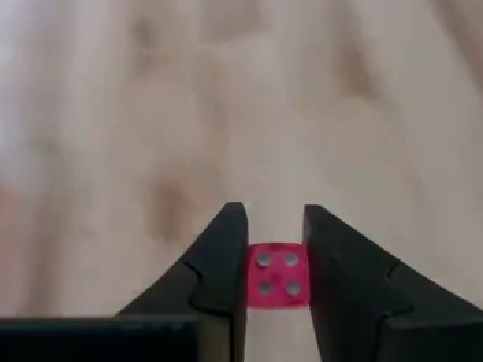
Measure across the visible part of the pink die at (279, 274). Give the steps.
Actual size ≈ 1.4 cm
Opposite edges: (279, 243), (279, 309)
Apparent size = 309 - 243 = 66 px
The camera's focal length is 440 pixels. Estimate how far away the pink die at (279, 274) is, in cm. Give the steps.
Depth = focal length · actual size / apparent size = 440 · 1.4 / 66 = 9.3 cm
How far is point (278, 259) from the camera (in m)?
0.10
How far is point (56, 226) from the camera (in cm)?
23.7
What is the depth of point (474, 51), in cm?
21.7
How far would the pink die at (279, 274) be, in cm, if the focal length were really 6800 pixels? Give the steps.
Depth = focal length · actual size / apparent size = 6800 · 1.4 / 66 = 144.2 cm
